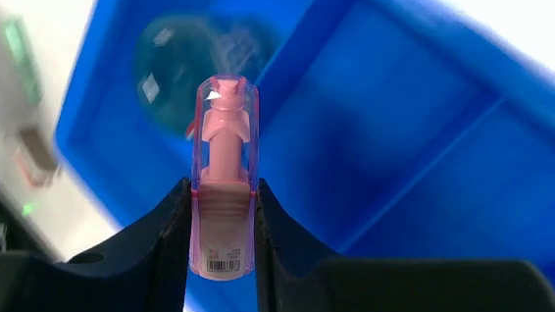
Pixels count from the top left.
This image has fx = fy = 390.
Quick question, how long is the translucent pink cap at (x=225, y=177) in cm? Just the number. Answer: 7.8
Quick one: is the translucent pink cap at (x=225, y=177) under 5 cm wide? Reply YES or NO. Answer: YES.
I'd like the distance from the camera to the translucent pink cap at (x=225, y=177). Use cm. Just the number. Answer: 13.8
